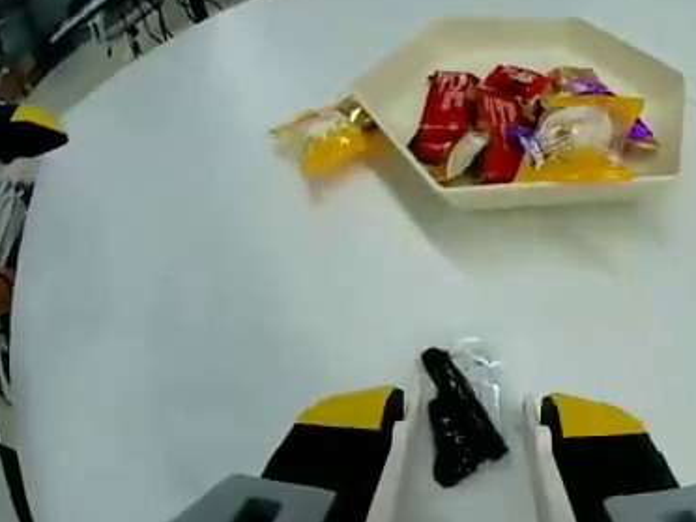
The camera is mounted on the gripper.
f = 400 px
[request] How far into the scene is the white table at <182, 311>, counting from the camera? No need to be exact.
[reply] About 21 centimetres
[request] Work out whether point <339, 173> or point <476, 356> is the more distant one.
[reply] Point <339, 173>
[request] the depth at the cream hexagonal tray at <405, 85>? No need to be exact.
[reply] About 25 centimetres
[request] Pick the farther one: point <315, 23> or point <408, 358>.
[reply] Point <315, 23>
